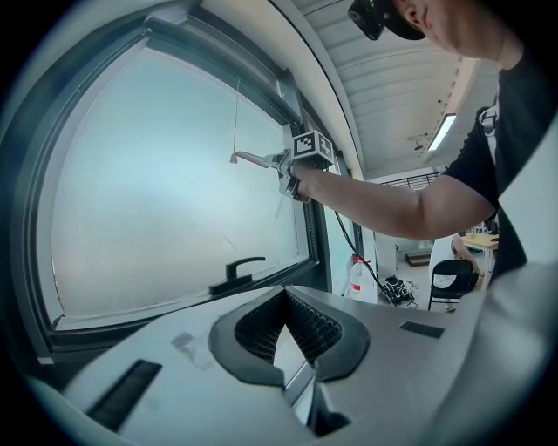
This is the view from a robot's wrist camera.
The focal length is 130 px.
Query: From the spot at pixel (398,265), how far is the squeegee at (258,159)?
Result: About 353.3 centimeters.
Query: Say which is nearer to the lens: the spot at pixel (246,280) or the squeegee at (258,159).
Result: the spot at pixel (246,280)
Query: Depth to the spot at pixel (385,260), please.
Result: That's 233.9 centimeters.
Query: How far would I have to move to get from the spot at pixel (316,192) to the spot at pixel (385,260) in a straight line?
Result: Close to 309.4 centimeters.
Query: Which has the larger distance to the camera, the spot at pixel (316,192) or the spot at pixel (244,142)?
Result: It would be the spot at pixel (244,142).
Query: Depth estimate for the spot at pixel (398,265), please.
Result: 233.8 centimeters.
